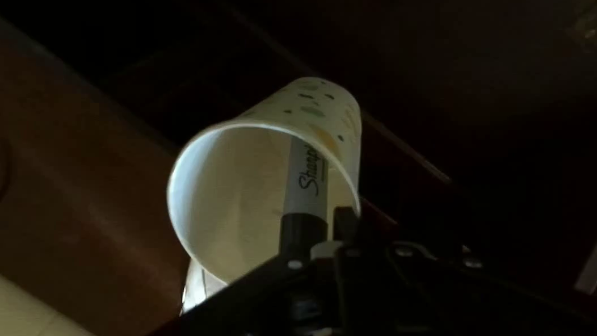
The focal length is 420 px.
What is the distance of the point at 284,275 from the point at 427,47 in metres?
0.407

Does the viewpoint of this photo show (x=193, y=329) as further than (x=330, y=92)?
No

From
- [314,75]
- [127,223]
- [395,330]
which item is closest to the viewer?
[395,330]

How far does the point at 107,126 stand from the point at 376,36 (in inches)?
11.96

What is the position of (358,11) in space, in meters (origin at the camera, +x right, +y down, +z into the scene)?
(0.064, -0.169, 0.459)

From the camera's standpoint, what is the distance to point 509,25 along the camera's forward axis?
428 millimetres

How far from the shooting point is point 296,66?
1.637ft

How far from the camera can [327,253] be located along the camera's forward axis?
0.137 meters

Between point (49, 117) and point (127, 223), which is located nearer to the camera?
point (49, 117)

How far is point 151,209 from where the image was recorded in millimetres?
331

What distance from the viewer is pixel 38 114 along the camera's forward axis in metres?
0.308

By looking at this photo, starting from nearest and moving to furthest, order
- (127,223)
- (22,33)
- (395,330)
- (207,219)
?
(395,330), (207,219), (22,33), (127,223)

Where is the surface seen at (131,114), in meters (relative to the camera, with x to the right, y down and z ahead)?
(-0.117, -0.037, 0.288)

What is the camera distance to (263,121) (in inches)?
6.36

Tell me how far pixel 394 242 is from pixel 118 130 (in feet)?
0.750

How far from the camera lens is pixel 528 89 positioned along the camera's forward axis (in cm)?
45.4

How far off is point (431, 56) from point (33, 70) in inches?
14.85

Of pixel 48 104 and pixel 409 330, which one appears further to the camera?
pixel 48 104

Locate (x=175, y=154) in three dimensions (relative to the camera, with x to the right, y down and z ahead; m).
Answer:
(-0.090, -0.010, 0.301)

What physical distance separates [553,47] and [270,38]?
295 mm

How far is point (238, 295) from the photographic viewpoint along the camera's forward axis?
10.4 centimetres

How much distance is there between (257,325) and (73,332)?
1.457ft

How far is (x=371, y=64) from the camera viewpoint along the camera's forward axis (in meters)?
0.484
